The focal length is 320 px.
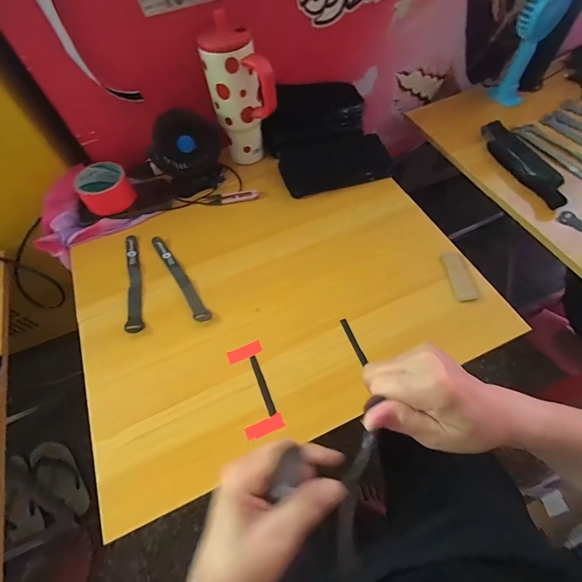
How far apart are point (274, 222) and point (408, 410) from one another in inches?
16.68

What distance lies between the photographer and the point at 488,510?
0.421 meters

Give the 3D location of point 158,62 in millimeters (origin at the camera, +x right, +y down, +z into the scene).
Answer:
(-219, -377, 533)

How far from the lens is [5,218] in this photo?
0.756 meters

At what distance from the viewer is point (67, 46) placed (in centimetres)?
46.1

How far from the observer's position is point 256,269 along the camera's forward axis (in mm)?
533

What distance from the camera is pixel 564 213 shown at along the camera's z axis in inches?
23.34

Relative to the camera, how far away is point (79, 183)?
1.913 ft

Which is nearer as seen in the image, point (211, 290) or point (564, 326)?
point (211, 290)

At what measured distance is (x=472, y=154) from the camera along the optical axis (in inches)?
27.82

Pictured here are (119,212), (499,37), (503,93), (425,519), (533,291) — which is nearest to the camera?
(425,519)

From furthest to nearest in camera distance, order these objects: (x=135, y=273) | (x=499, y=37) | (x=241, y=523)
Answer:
(x=499, y=37) > (x=135, y=273) > (x=241, y=523)

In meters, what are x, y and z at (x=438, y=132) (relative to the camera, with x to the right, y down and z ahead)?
(0.354, -0.379, 0.775)

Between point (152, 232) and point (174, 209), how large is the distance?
6.0 cm

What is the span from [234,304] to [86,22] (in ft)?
1.467

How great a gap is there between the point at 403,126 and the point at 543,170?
327mm

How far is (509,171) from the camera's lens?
0.662 meters

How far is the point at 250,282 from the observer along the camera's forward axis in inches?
20.46

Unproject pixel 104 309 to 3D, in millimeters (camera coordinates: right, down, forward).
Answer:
(-285, 29, 494)

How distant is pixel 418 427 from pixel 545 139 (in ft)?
2.538

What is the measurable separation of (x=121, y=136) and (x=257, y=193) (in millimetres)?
273

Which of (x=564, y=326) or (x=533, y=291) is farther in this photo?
(x=533, y=291)
